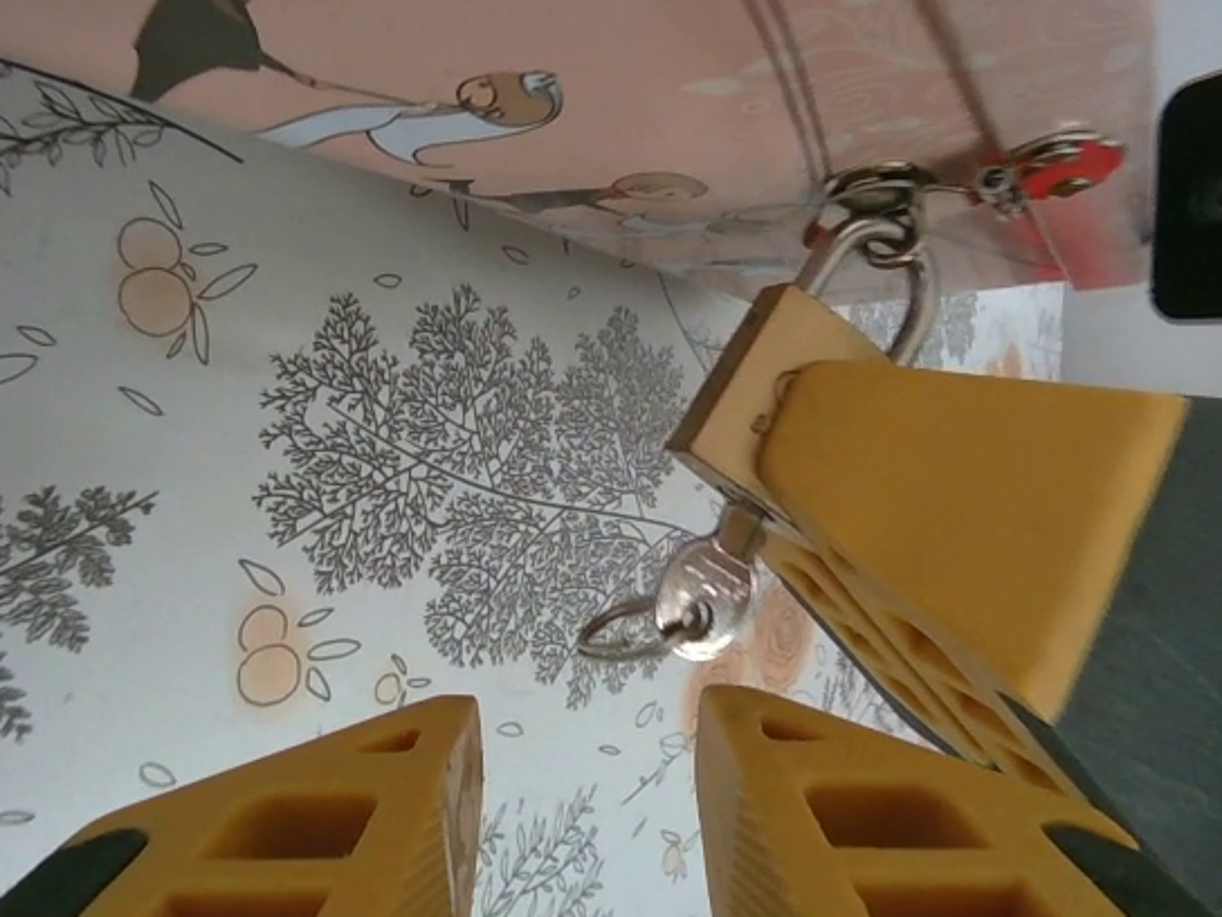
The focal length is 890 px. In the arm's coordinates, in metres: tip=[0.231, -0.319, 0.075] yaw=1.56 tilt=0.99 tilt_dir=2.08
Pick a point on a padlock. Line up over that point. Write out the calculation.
Padlock: at (744, 387)
Where the gripper would land: (243, 635)
Error right in the image ≈ 0.021 m
Error up in the image ≈ 0.036 m
Image right, in the arm's axes = (cos(yaw), sin(yaw)) = (cos(1.56), sin(1.56)) = (0.011, 1.000)
Image up, in the arm's axes = (-sin(yaw), cos(yaw)) = (-1.000, 0.011)
Move = error right × image right + error up × image up = 0.021 × (0.011, 1.000) + 0.036 × (-1.000, 0.011) = (-0.036, 0.021) m
Target = tip + move = (0.231, -0.319) + (-0.036, 0.021) = (0.195, -0.298) m
Length of the move = √((-0.036)² + 0.021²) = 0.042 m
Lined up to begin with (within 0.02 m)? 0.042 ≥ 0.02, so no
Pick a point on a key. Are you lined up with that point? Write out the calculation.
Key: at (706, 589)
Where the gripper would land: (243, 635)
Error right in the image ≈ 0.021 m
Error up in the image ≈ 0.011 m
Image right, in the arm's axes = (cos(yaw), sin(yaw)) = (cos(1.56), sin(1.56)) = (0.011, 1.000)
Image up, in the arm's axes = (-sin(yaw), cos(yaw)) = (-1.000, 0.011)
Move = error right × image right + error up × image up = 0.021 × (0.011, 1.000) + 0.011 × (-1.000, 0.011) = (-0.011, 0.021) m
Target = tip + move = (0.231, -0.319) + (-0.011, 0.021) = (0.220, -0.298) m
Length of the move = √((-0.011)² + 0.021²) = 0.024 m
Lined up (within 0.02 m)? 0.024 ≥ 0.02, so no
